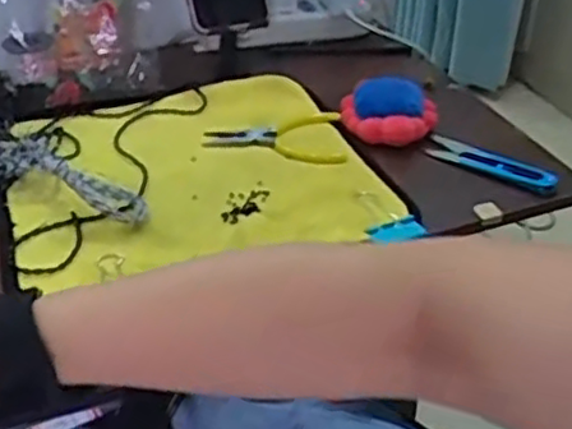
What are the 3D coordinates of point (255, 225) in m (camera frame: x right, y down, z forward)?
(-0.021, 0.008, 0.574)

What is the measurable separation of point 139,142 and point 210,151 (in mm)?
59

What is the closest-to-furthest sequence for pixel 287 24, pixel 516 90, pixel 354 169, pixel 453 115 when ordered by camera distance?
pixel 354 169, pixel 453 115, pixel 287 24, pixel 516 90

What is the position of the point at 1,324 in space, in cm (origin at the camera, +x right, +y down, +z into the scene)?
(-12.4, 4.8, 35.7)

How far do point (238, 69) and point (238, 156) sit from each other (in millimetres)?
195

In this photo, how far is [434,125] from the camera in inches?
26.74

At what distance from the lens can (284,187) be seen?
23.97 inches

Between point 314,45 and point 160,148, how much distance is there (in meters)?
0.246

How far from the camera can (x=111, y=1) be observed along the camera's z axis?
27.59 inches

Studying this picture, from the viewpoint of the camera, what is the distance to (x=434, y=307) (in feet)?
1.117

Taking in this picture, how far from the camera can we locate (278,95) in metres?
0.722

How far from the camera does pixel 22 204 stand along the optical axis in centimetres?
61.3

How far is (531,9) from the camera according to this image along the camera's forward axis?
5.057 feet

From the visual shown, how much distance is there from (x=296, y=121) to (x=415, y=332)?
1.279 feet

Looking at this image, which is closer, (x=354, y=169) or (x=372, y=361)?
(x=372, y=361)

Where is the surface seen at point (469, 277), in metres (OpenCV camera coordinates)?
(0.077, 0.026, 0.333)

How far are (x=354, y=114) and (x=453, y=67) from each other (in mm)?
1096

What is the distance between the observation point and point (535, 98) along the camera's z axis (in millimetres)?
1997

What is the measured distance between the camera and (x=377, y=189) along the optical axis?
61.5 cm

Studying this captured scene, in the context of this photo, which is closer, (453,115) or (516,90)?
(453,115)

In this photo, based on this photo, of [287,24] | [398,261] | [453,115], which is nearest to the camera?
[398,261]

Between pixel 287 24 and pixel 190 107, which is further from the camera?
pixel 287 24

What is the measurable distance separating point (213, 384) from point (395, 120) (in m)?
0.350
